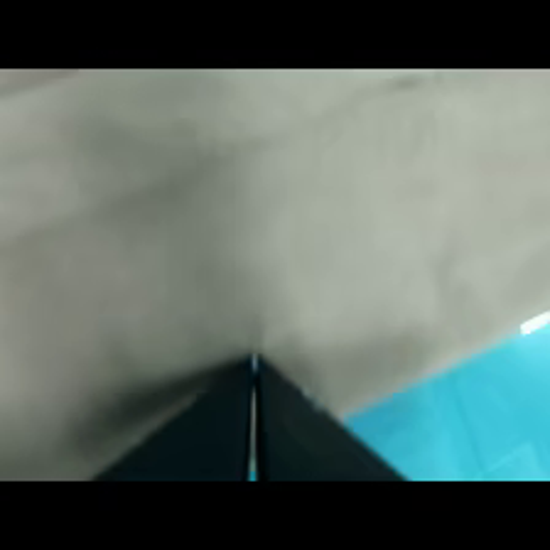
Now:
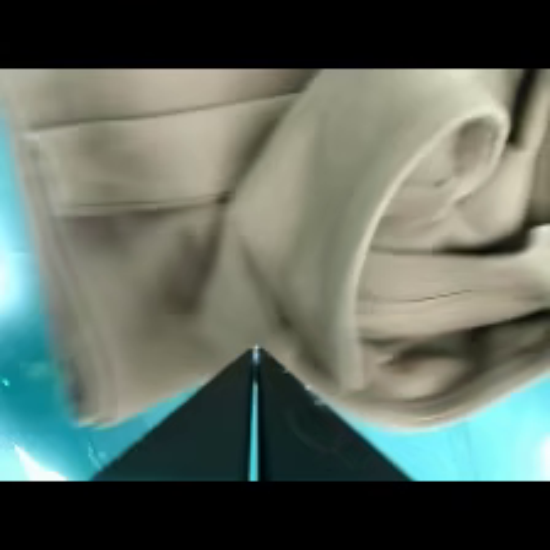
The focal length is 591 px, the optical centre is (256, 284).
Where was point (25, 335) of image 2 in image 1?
out of view
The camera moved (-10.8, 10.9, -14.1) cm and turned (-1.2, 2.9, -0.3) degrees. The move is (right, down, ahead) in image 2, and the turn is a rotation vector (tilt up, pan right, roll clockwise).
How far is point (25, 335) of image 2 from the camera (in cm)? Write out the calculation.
Same point in image 1: out of view, so can't triangulate
Depth ≈ 25.2 cm
